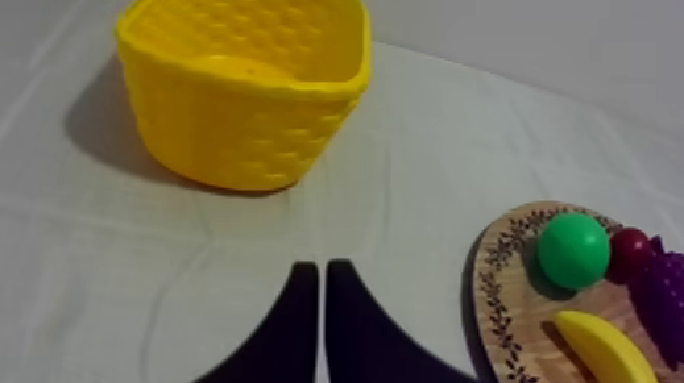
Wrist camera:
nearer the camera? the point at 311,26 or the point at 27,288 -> point at 27,288
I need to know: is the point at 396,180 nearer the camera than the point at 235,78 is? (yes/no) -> no
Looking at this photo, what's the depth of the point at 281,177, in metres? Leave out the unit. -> 0.405
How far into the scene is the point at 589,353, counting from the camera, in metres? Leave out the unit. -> 0.361
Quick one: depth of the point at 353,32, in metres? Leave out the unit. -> 0.456
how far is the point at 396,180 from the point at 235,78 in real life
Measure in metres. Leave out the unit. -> 0.220
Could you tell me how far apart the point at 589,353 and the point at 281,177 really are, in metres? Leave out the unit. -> 0.290
